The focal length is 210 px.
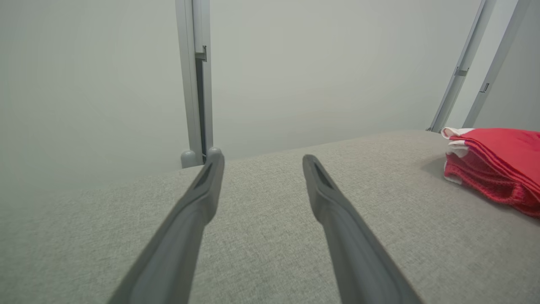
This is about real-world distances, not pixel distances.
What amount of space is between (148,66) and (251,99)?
253 mm

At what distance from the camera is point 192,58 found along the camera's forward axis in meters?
0.472

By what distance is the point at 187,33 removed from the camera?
44.4cm

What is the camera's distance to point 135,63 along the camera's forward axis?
424 millimetres

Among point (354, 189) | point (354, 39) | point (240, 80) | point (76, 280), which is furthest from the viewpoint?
point (354, 39)

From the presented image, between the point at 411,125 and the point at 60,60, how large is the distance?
4.003 ft

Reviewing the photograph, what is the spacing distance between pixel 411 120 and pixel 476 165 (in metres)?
0.789

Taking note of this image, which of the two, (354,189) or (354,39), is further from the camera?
(354,39)

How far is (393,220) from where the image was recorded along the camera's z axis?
0.205 metres

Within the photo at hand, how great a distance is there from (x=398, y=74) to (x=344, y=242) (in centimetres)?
88.7

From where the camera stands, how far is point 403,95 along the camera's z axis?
83.0 cm

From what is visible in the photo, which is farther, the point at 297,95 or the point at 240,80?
the point at 297,95

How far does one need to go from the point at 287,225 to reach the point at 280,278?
51 mm

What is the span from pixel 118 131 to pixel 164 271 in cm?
52.1

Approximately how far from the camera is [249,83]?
21.58 inches

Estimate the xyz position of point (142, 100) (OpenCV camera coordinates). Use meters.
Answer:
(-0.284, -0.105, 0.460)

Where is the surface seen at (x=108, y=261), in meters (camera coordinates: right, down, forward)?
(-0.122, 0.088, 0.152)

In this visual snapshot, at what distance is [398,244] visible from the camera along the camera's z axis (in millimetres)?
178

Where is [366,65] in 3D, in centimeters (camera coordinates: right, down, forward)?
(32.7, -27.5, 68.6)

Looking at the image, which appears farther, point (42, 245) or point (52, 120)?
point (52, 120)

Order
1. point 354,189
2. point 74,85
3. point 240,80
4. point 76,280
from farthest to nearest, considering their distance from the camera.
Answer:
point 240,80 > point 74,85 > point 354,189 > point 76,280

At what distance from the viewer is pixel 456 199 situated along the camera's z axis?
0.789ft

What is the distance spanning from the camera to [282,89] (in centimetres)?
59.6
